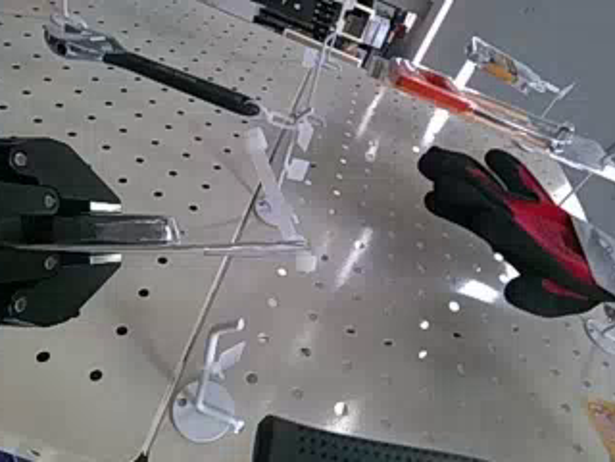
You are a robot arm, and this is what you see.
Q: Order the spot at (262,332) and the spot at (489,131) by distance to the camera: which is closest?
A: spot at (262,332)
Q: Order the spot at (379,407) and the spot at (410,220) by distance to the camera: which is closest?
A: spot at (379,407)
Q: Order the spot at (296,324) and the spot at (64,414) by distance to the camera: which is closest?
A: spot at (64,414)
